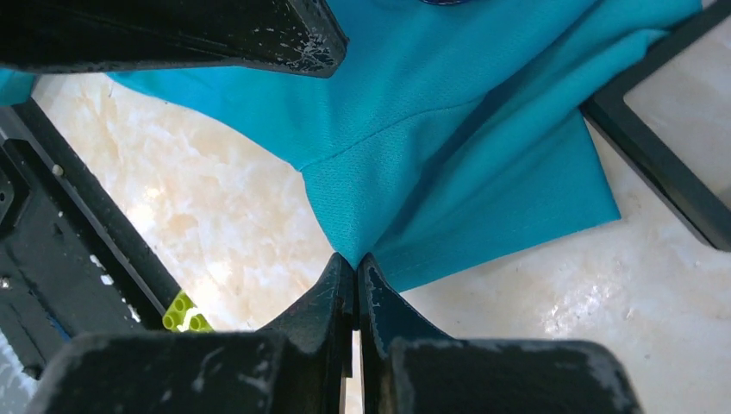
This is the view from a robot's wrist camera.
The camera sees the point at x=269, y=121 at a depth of 7 in.
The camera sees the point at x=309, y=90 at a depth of 6 in.
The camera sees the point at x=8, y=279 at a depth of 11 in.
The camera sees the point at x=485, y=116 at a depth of 6 in.
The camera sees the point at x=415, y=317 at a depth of 3 in.
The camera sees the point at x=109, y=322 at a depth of 10 in.
